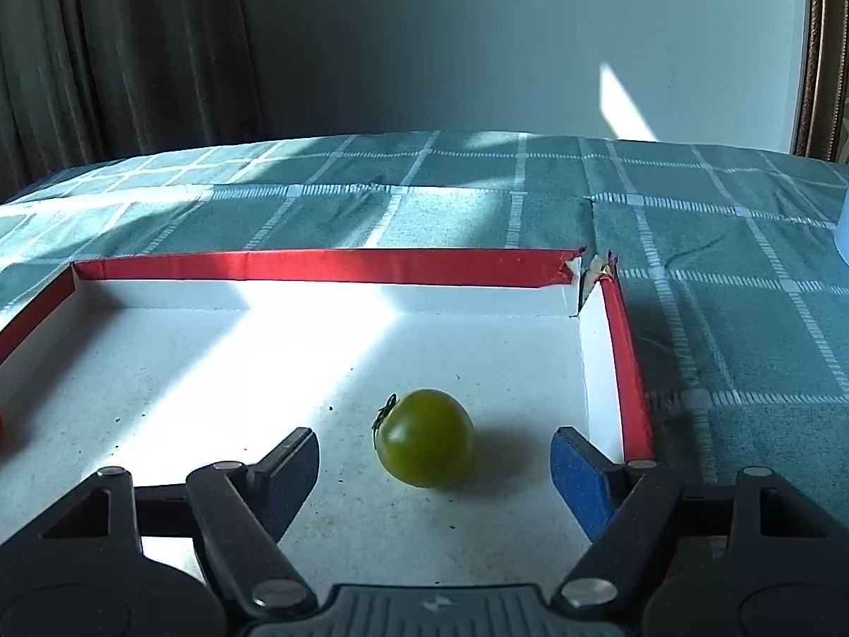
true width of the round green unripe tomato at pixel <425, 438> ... 0.035 metres
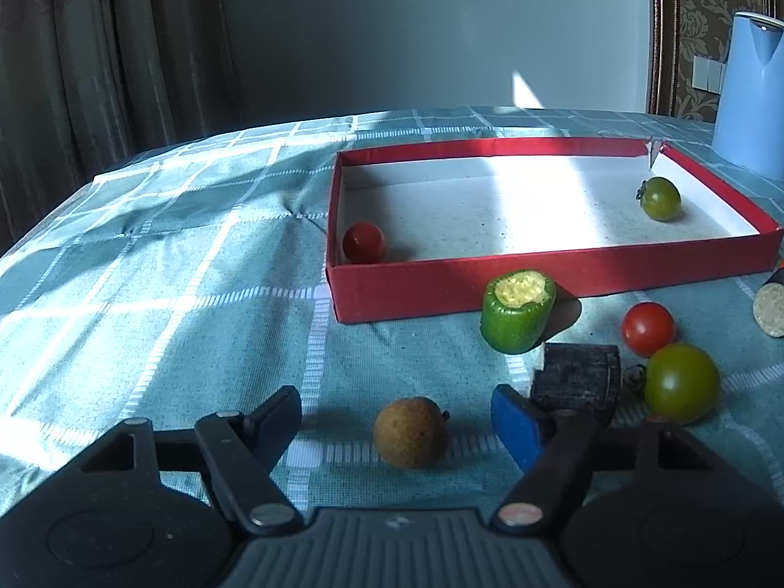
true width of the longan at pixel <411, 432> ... 0.026 metres
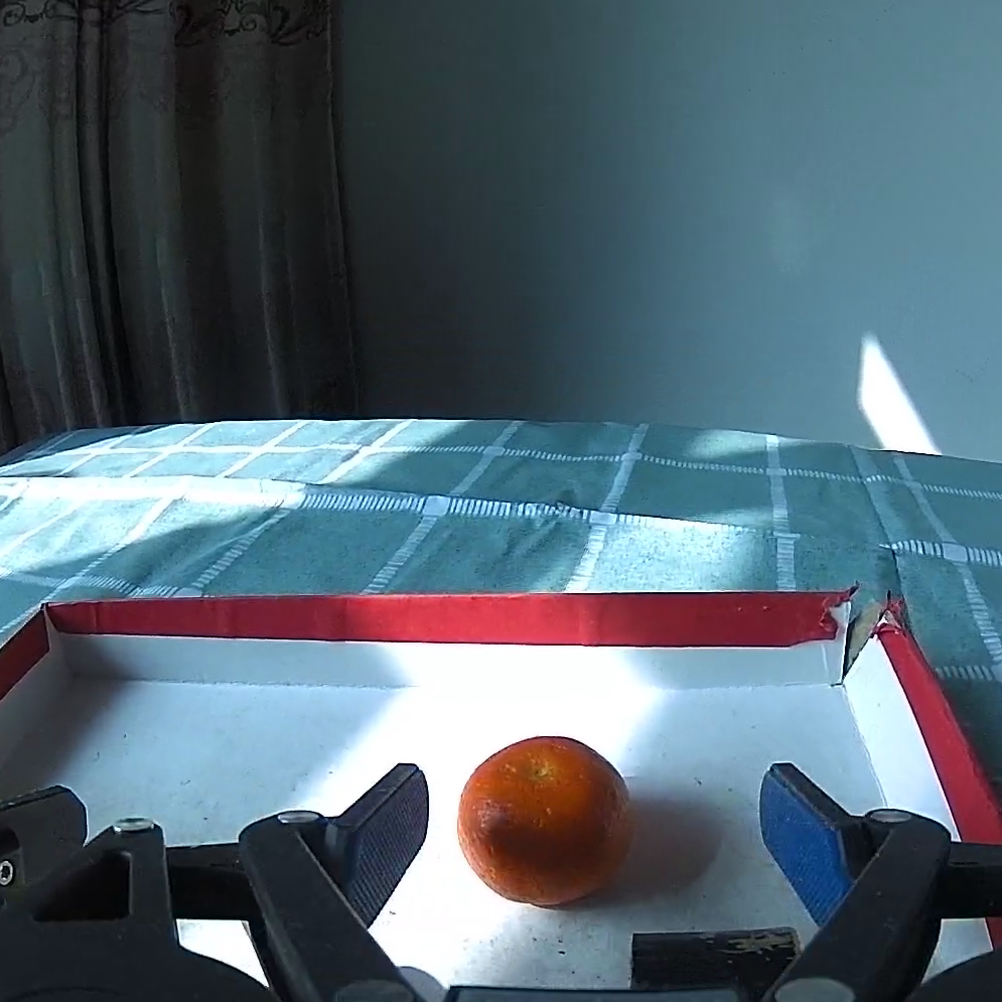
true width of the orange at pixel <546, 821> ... 0.043 metres
